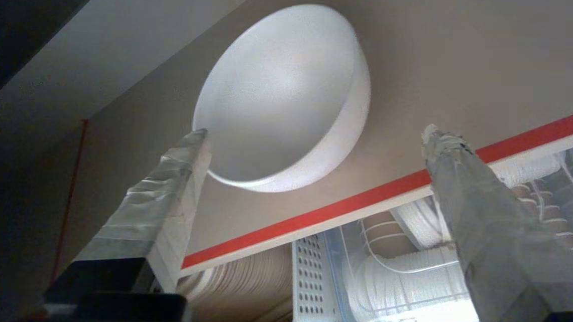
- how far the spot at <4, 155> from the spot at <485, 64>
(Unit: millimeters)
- It comes to 717 mm.
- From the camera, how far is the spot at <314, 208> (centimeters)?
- Looks like 23.1 cm.
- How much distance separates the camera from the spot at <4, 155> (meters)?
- It's roughly 0.567 m from the lens.
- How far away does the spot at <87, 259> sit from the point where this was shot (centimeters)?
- Somewhere near 7.9 cm.
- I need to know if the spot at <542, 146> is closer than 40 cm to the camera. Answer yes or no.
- Yes.
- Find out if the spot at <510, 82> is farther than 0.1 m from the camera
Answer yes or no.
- Yes.
